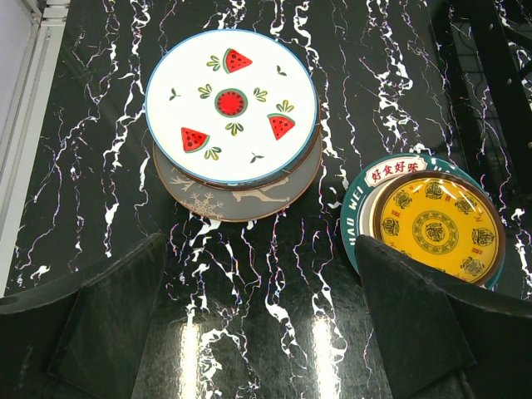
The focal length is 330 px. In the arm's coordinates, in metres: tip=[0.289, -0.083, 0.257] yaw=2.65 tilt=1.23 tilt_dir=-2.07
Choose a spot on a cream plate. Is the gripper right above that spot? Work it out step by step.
Cream plate: pixel (231, 108)
Where the gripper would land: (257, 294)
Offset right in the picture ~ -0.037 m
Offset up in the picture ~ 0.216 m
Picture right, in the arm's axes = (cos(yaw), sin(yaw)) = (cos(2.65), sin(2.65)) = (-0.882, 0.472)
Picture up, in the arm's axes = (-sin(yaw), cos(yaw)) = (-0.472, -0.882)
Move = offset right * picture right + offset up * picture up = -0.037 * (-0.882, 0.472) + 0.216 * (-0.472, -0.882) = (-0.069, -0.208) m
Target = tip + move = (0.289, -0.083) + (-0.069, -0.208) = (0.220, -0.291) m
Distance to move = sqrt((-0.069)**2 + (-0.208)**2) = 0.219 m
Lined up (within 0.02 m)? 0.219 >= 0.02, so no
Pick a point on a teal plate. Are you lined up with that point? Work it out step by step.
Teal plate: pixel (391, 166)
Where the gripper would land: (257, 294)
Offset right in the picture ~ 0.170 m
Offset up in the picture ~ 0.160 m
Picture right, in the arm's axes = (cos(yaw), sin(yaw)) = (cos(2.65), sin(2.65)) = (-0.882, 0.472)
Picture up, in the arm's axes = (-sin(yaw), cos(yaw)) = (-0.472, -0.882)
Move = offset right * picture right + offset up * picture up = 0.170 * (-0.882, 0.472) + 0.160 * (-0.472, -0.882) = (-0.225, -0.061) m
Target = tip + move = (0.289, -0.083) + (-0.225, -0.061) = (0.064, -0.144) m
Distance to move = sqrt((-0.225)**2 + (-0.061)**2) = 0.233 m
Lined up (within 0.02 m)? 0.233 >= 0.02, so no
